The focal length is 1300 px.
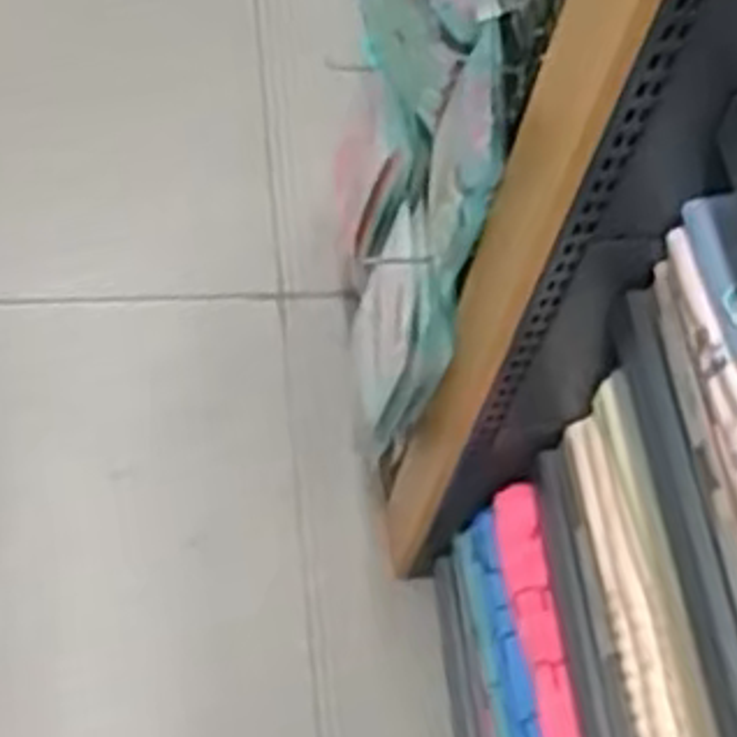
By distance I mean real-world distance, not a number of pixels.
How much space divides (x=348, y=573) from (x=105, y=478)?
329 mm

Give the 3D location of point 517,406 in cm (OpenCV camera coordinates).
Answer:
(13.9, 3.4, 124.5)

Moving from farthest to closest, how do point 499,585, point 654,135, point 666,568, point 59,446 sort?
point 59,446
point 499,585
point 666,568
point 654,135

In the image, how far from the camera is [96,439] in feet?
5.45

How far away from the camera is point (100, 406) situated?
167.3cm

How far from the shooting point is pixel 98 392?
1680 millimetres

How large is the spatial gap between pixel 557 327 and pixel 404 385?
24.9cm

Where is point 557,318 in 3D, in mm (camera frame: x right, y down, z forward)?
(153, -42, 1075)

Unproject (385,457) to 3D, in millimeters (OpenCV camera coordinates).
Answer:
(19, 102, 1539)

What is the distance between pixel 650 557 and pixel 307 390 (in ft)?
2.26

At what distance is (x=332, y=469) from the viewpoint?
1.67m

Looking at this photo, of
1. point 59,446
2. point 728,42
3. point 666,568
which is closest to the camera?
point 728,42

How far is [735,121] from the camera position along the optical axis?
832 millimetres

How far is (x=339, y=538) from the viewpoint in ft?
5.47

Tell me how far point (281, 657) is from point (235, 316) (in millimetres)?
458

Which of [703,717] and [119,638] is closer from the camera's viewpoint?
[703,717]

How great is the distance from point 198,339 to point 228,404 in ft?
0.38

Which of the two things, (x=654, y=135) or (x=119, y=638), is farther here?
(x=119, y=638)

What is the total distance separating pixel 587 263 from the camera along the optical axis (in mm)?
985

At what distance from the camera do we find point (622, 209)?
0.93 m

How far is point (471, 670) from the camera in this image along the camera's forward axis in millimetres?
1431

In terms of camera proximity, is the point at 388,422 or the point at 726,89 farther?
the point at 388,422

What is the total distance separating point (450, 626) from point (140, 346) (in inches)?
21.80
